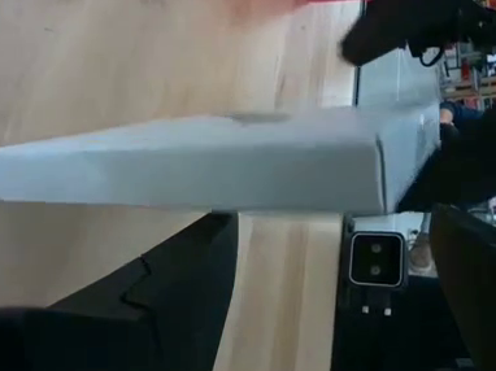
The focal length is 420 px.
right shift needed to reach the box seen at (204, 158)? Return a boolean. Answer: False
